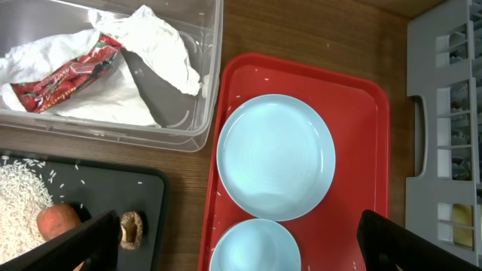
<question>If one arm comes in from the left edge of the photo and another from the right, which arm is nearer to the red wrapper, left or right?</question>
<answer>left</answer>
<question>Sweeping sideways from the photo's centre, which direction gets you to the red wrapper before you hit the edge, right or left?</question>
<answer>left</answer>
